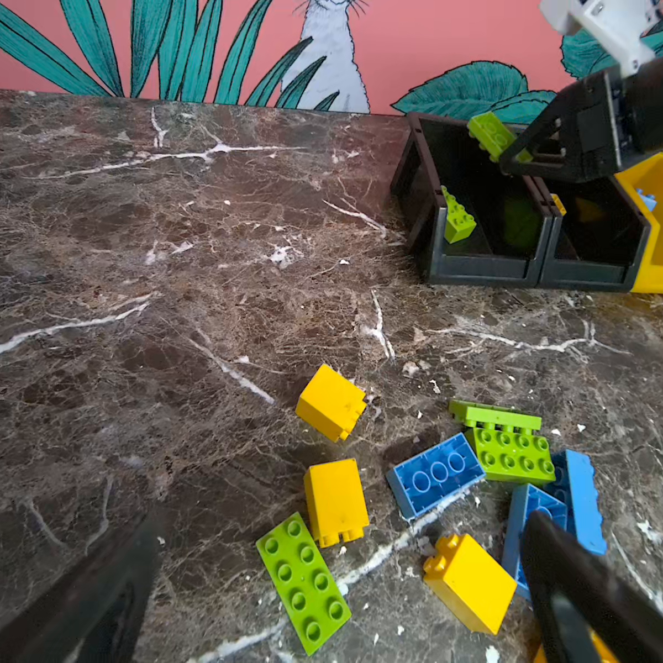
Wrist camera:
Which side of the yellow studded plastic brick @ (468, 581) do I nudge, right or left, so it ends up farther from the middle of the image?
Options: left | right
left

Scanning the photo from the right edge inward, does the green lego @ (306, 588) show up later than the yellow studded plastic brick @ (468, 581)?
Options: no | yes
yes

